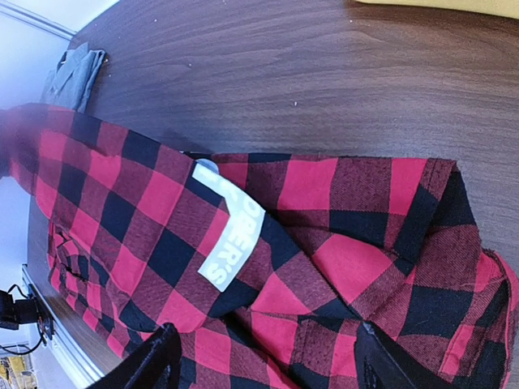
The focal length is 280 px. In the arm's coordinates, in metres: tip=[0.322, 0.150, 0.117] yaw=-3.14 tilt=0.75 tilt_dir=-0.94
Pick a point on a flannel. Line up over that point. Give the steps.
Flannel: pixel (368, 238)
Spot straight below the gripper: (325, 301)
Gap right in the image ~ 0.025 m
Gap up in the image ~ 0.037 m
Image right, in the arm's axes = (cos(yaw), sin(yaw)) = (cos(-3.14), sin(-3.14)) = (-1.000, -0.002)
Image up, in the arm's axes = (-sin(yaw), cos(yaw)) = (0.002, -1.000)
Move = gap right * image right + gap up * image up = 0.025 * (-1.000, -0.002) + 0.037 * (0.002, -1.000) = (-0.025, -0.037) m
Goal = tip + move = (0.322, 0.150) + (-0.025, -0.037) = (0.297, 0.113) m
Distance to move = sqrt((-0.025)**2 + (-0.037)**2) = 0.045 m
Lined up to begin with (within 0.02 m)? 0.045 >= 0.02, so no
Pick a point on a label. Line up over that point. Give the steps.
Label: pixel (233, 249)
Spot straight below the gripper: (325, 301)
Gap right in the image ~ -0.068 m
Gap up in the image ~ 0.032 m
Image right, in the arm's axes = (cos(yaw), sin(yaw)) = (cos(-3.14), sin(-3.14)) = (-1.000, -0.002)
Image up, in the arm's axes = (-sin(yaw), cos(yaw)) = (0.002, -1.000)
Move = gap right * image right + gap up * image up = -0.068 * (-1.000, -0.002) + 0.032 * (0.002, -1.000) = (0.068, -0.032) m
Goal = tip + move = (0.322, 0.150) + (0.068, -0.032) = (0.390, 0.118) m
Distance to move = sqrt(0.068**2 + (-0.032)**2) = 0.075 m
Lined up to begin with (within 0.02 m)? 0.075 >= 0.02, so no
